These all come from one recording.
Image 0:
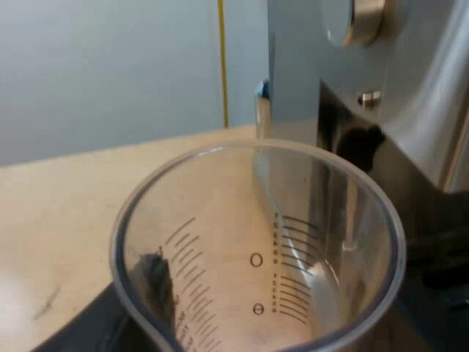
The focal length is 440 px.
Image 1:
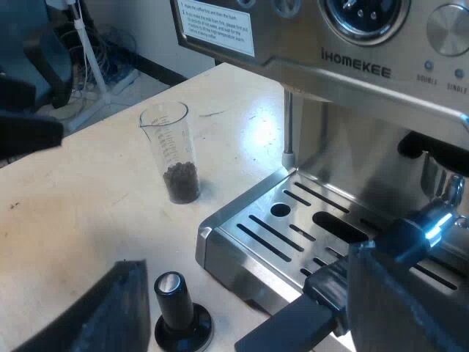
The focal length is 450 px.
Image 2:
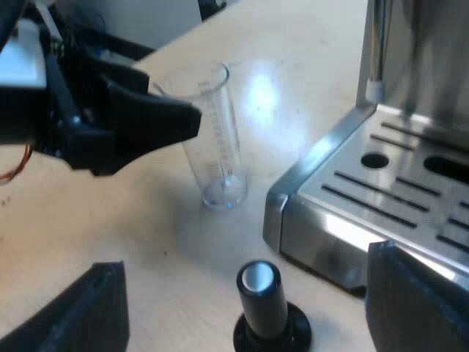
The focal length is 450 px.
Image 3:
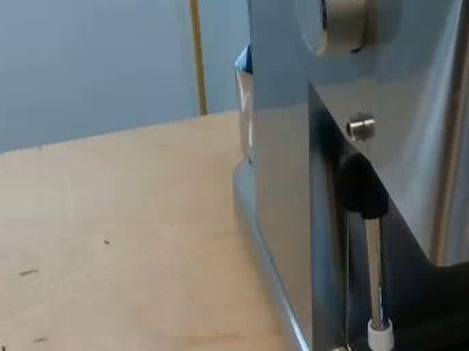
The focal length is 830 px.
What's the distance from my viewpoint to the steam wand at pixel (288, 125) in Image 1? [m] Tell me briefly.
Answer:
0.412 metres or so.
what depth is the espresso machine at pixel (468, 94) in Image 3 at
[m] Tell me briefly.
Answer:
Approximately 0.210 metres.
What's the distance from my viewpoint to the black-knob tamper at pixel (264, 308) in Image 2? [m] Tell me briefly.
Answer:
Its depth is about 0.245 metres.
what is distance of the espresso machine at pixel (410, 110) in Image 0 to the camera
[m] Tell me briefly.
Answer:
0.184 metres.
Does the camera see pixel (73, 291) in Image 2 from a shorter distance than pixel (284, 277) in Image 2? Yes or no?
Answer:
yes
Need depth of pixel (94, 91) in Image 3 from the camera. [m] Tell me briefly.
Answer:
Approximately 1.135 metres.
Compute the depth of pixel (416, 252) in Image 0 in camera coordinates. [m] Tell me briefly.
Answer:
That's 0.370 metres.
